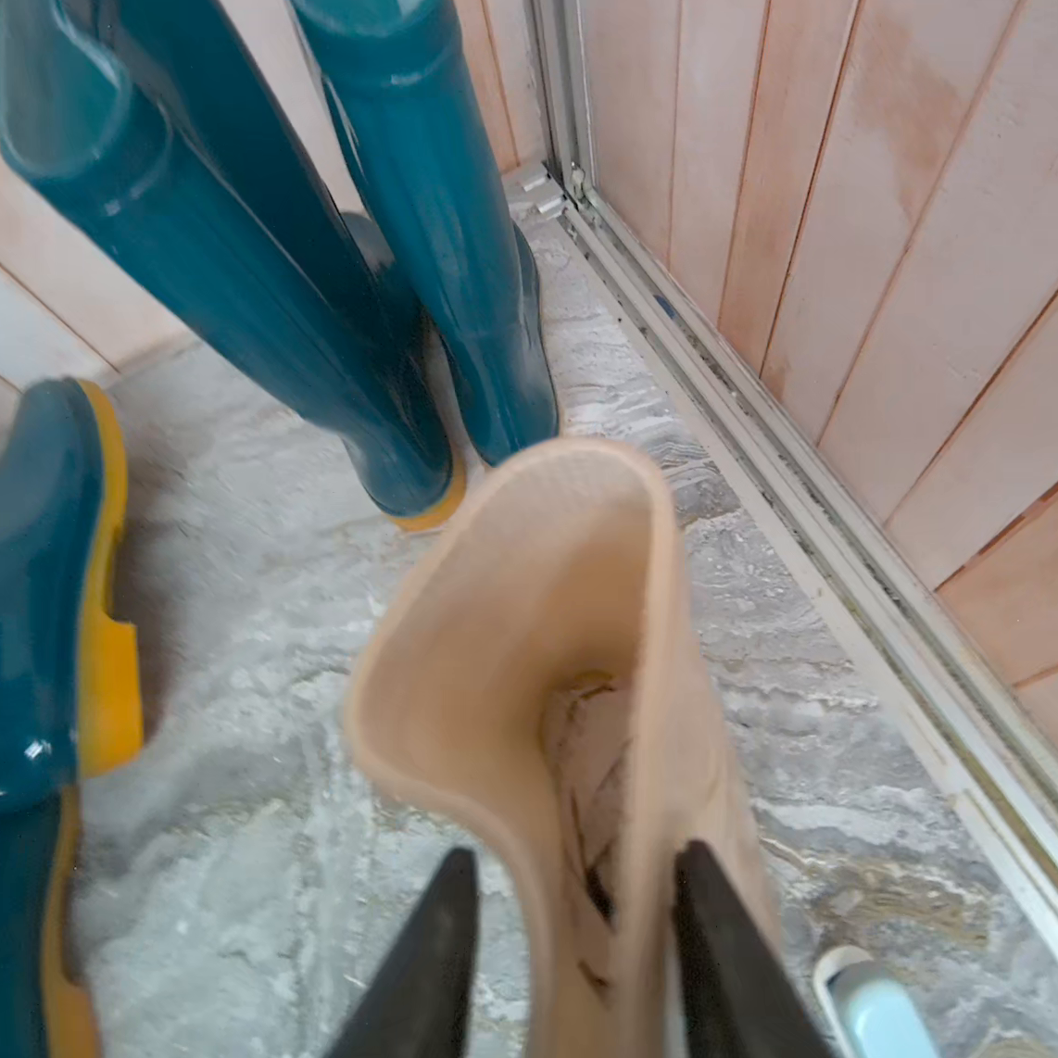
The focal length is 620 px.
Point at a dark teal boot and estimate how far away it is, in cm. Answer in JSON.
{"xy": [386, 42], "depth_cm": 16.1}
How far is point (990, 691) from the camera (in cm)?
36.8
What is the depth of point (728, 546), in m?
0.38
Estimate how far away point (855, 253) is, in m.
0.33
